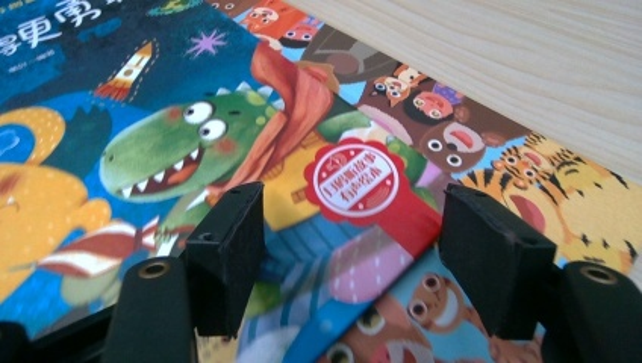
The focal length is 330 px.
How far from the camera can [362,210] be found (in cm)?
11.2

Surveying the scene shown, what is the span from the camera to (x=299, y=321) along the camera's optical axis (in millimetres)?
99

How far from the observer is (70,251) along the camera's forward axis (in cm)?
11.0

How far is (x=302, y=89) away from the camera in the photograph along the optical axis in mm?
149

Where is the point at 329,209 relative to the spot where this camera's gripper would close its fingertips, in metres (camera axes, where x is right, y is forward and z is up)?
(-0.006, 0.004, -0.003)

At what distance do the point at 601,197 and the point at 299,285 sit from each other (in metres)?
0.112

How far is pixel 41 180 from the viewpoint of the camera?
0.126m

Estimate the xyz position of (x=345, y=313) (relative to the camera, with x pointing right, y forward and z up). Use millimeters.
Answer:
(8, 100, -40)

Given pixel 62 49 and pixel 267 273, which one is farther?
pixel 62 49

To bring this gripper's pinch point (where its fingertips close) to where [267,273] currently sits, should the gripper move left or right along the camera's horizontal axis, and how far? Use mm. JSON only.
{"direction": "left", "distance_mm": 24}

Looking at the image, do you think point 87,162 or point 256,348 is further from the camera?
point 87,162

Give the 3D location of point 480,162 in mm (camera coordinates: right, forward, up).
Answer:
(63, 128, 7)

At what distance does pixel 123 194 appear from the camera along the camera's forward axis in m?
0.121

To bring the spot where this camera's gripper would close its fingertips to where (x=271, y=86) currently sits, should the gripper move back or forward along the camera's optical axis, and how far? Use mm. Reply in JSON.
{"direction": "forward", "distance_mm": 37}

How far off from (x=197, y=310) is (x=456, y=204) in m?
0.065

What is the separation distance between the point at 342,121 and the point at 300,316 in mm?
79

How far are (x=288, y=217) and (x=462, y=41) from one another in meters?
0.181

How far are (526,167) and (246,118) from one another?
0.372 ft

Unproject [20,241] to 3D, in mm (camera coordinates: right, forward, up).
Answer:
(-104, 113, -21)

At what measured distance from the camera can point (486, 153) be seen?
0.427 feet

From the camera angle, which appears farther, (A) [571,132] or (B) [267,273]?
(A) [571,132]

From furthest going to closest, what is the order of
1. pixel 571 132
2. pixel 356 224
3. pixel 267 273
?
pixel 571 132 → pixel 356 224 → pixel 267 273

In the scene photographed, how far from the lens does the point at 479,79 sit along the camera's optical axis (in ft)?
0.639

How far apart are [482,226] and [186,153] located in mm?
108

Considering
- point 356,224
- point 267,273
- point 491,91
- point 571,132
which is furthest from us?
point 491,91

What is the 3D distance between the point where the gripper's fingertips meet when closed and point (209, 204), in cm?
4.8

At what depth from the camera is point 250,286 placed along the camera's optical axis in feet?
0.265
